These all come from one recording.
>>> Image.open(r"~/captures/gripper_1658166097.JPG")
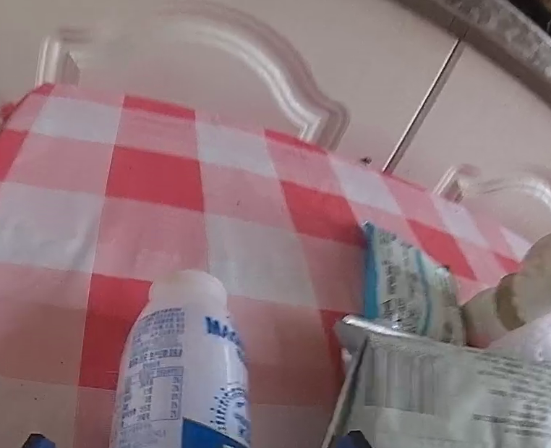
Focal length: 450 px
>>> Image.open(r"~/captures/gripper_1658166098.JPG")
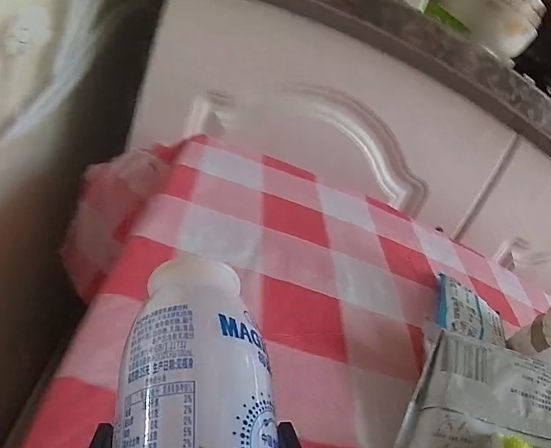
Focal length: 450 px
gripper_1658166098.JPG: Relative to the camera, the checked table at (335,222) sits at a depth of 386 mm.
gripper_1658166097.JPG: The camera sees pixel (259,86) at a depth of 382 mm.
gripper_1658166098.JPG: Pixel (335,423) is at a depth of 204 mm.
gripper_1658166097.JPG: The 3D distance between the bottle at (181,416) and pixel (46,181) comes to 165 mm.
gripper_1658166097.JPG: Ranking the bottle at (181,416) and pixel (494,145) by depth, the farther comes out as pixel (494,145).
